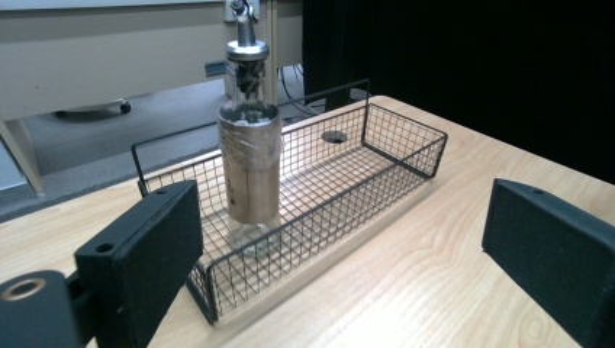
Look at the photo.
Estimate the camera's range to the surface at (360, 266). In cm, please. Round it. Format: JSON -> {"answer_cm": 35}
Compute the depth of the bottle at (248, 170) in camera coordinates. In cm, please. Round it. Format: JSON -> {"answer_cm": 28}
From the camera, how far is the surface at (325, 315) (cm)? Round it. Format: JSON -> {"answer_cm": 30}
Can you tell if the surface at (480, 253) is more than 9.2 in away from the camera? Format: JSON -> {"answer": true}
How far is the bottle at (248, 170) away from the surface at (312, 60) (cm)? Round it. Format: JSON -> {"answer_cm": 141}
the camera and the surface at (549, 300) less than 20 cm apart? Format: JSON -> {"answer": true}
